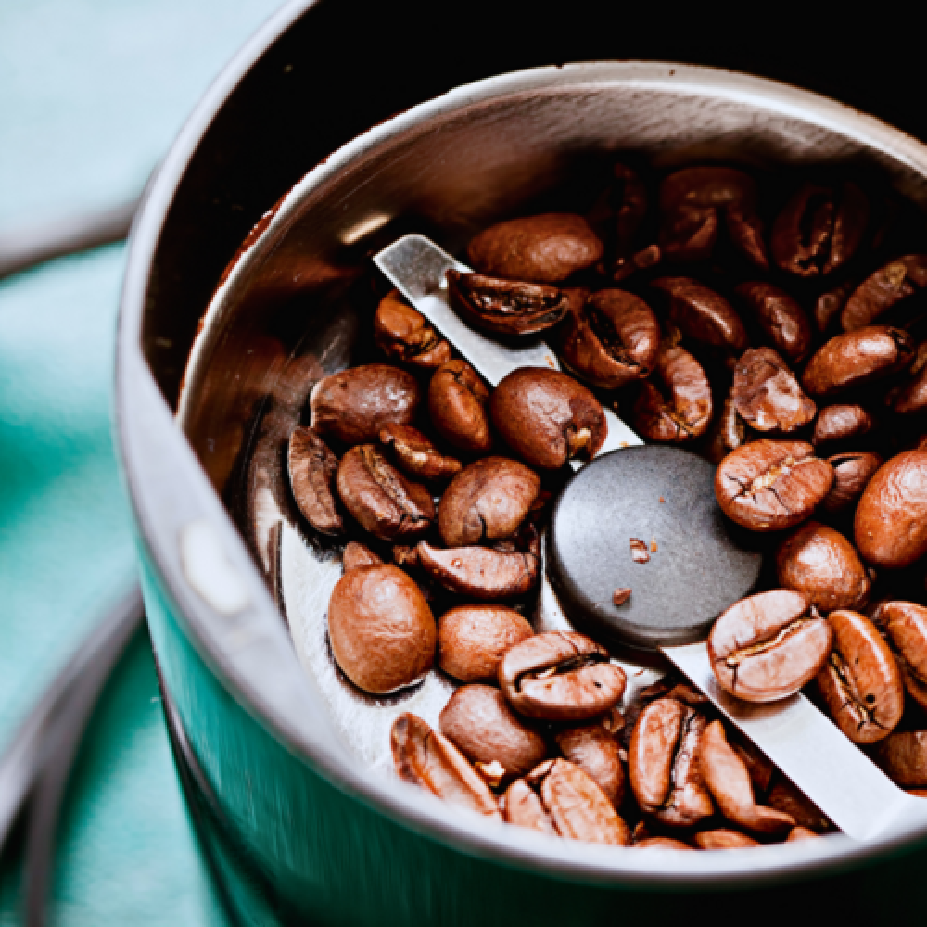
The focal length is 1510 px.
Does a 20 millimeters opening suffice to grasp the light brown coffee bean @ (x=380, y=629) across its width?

yes

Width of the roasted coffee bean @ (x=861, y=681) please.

7 millimeters wide.

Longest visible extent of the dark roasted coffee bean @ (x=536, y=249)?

around 13 millimeters

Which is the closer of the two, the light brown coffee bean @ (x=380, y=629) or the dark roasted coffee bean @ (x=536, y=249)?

The light brown coffee bean, it seems.

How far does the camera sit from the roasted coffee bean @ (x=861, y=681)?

Close to 125 millimeters.

